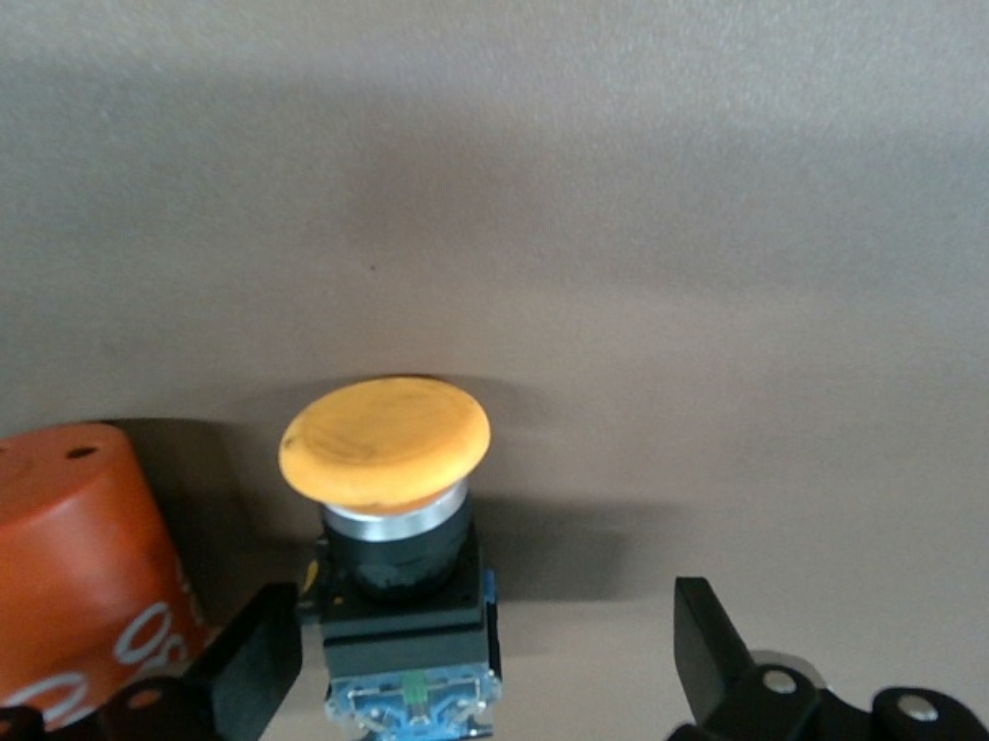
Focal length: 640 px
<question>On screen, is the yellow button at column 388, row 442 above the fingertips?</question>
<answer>Yes.</answer>
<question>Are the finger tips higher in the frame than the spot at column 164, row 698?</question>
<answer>Yes.</answer>
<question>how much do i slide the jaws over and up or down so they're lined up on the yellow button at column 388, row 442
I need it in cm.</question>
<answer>1.6 centimetres to the left and 5.0 centimetres up.</answer>
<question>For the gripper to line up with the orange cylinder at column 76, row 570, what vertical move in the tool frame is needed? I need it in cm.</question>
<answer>3.0 centimetres up in the tool frame.</answer>
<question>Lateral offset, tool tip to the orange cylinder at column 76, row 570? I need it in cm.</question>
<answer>6.7 centimetres to the left to line up with the orange cylinder at column 76, row 570.</answer>
